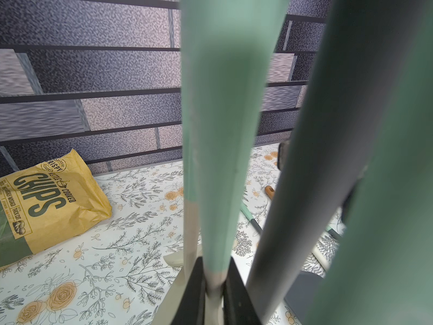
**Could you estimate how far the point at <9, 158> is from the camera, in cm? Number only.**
43.4

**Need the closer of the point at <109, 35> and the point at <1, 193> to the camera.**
point at <1, 193>

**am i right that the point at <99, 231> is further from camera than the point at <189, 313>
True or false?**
True.

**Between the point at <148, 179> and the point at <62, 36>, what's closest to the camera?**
point at <62, 36>

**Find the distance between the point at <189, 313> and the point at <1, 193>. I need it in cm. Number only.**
44.5

